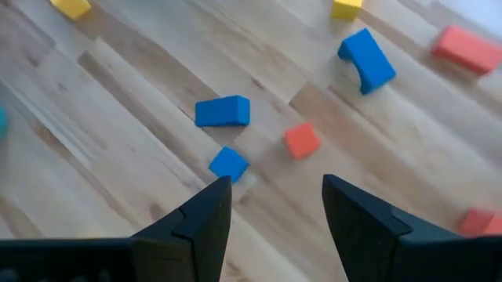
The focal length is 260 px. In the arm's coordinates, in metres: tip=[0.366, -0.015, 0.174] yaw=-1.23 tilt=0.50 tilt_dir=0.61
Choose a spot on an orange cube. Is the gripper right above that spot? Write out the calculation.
Orange cube: pixel (302, 141)
Spot straight below the gripper: (289, 178)
Error right in the image ≈ 0.014 m
Error up in the image ≈ 0.037 m
Image right, in the arm's axes = (cos(yaw), sin(yaw)) = (cos(-1.23), sin(-1.23)) = (0.334, -0.942)
Image up, in the arm's axes = (-sin(yaw), cos(yaw)) = (0.942, 0.334)
Move = error right * image right + error up * image up = 0.014 * (0.334, -0.942) + 0.037 * (0.942, 0.334) = (0.040, -0.001) m
New position = tip + move = (0.366, -0.015) + (0.040, -0.001) = (0.406, -0.016) m
Distance to move = sqrt(0.040^2 + (-0.001)^2) = 0.040 m
Lined up (within 0.02 m)? 0.040 >= 0.02, so no
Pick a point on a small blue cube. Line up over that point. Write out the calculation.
Small blue cube: pixel (228, 164)
Spot straight below the gripper: (289, 178)
Error right in the image ≈ -0.063 m
Error up in the image ≈ 0.015 m
Image right, in the arm's axes = (cos(yaw), sin(yaw)) = (cos(-1.23), sin(-1.23)) = (0.334, -0.942)
Image up, in the arm's axes = (-sin(yaw), cos(yaw)) = (0.942, 0.334)
Move = error right * image right + error up * image up = -0.063 * (0.334, -0.942) + 0.015 * (0.942, 0.334) = (-0.007, 0.064) m
New position = tip + move = (0.366, -0.015) + (-0.007, 0.064) = (0.359, 0.049) m
Distance to move = sqrt((-0.007)^2 + 0.064^2) = 0.064 m
Lined up before the move (within 0.02 m)? 0.064 >= 0.02, so no
